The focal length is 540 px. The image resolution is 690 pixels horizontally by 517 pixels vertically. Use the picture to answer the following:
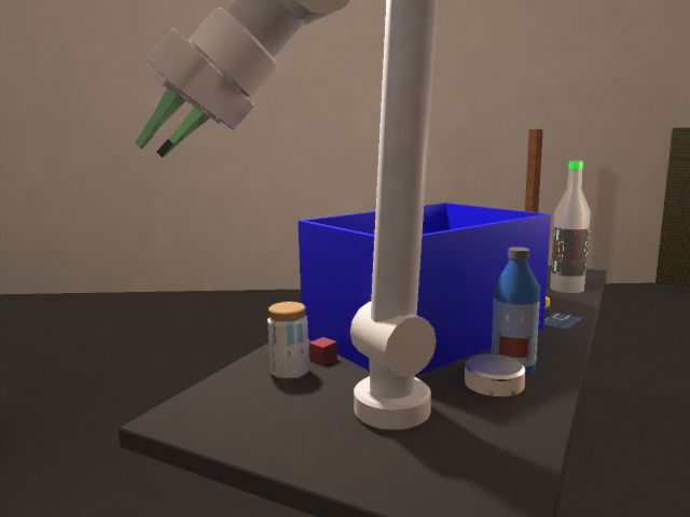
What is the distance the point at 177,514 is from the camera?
1.548m

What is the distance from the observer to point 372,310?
68.5cm

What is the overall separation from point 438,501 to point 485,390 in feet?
0.794

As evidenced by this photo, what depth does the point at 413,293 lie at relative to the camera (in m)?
0.669

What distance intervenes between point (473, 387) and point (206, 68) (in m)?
0.558

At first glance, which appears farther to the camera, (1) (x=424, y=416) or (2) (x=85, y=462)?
(2) (x=85, y=462)

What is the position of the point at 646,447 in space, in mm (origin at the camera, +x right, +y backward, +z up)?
(1027, -1828, -645)

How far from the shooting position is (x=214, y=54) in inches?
18.43

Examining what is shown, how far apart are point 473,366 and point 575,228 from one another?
0.595 meters

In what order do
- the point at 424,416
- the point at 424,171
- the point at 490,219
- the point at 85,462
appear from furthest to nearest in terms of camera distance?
the point at 85,462
the point at 490,219
the point at 424,416
the point at 424,171

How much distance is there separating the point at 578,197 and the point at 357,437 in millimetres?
835

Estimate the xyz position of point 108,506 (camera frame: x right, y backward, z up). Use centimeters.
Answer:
(-70.0, -158.6, -73.5)

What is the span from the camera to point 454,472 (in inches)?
23.32

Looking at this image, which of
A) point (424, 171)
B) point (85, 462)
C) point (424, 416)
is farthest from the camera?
point (85, 462)

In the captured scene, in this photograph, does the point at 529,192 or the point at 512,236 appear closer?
the point at 512,236

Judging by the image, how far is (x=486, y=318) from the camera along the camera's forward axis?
0.915 m

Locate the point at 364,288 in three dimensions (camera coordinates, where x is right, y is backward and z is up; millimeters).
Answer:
(31, -831, -46)

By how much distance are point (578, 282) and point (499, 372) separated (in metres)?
0.592

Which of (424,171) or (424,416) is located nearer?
(424,171)

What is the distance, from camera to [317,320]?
3.148 ft

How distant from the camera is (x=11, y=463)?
1.811 m

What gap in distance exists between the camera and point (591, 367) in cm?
245.8

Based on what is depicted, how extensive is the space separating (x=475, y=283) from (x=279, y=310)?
1.065 feet
